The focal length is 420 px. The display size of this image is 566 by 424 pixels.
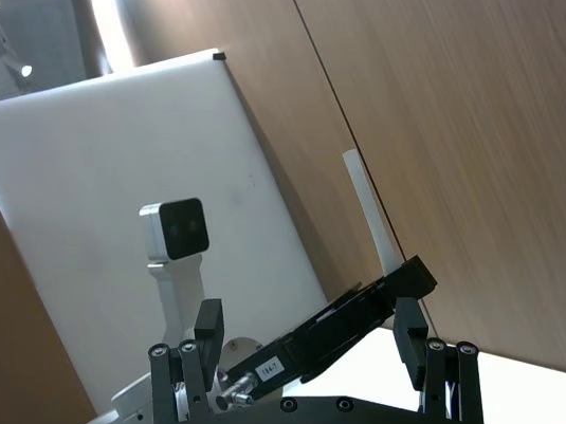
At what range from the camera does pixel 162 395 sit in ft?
0.439

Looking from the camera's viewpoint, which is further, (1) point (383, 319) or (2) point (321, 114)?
(2) point (321, 114)

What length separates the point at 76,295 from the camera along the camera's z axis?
0.774 metres

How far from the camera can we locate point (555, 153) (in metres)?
0.386

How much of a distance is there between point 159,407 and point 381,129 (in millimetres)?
515

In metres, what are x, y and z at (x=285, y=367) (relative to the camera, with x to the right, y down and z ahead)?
(0.001, 0.091, 0.242)

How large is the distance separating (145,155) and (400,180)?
510mm

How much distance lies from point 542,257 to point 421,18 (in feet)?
0.949

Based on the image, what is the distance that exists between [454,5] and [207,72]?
0.594 meters

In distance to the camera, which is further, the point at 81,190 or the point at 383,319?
the point at 81,190

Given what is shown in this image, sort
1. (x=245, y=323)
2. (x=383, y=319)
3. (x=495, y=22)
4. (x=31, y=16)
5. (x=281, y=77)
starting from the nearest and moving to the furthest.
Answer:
(x=383, y=319), (x=495, y=22), (x=281, y=77), (x=245, y=323), (x=31, y=16)

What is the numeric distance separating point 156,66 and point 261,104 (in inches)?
9.13

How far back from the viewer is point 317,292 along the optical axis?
0.980 m

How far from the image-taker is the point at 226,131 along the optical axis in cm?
90.8

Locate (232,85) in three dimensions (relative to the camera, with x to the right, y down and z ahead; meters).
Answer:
(-0.111, -0.279, 0.916)

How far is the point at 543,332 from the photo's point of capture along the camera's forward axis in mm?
482

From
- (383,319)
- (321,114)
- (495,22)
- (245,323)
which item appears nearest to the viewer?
(383,319)

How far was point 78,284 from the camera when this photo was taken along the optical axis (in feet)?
2.546

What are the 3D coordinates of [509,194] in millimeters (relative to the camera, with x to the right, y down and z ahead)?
(244, -19, 445)

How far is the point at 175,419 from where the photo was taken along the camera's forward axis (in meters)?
0.126

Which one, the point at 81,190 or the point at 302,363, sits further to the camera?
the point at 81,190

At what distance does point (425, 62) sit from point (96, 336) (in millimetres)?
728

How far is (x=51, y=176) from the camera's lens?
76.4 centimetres
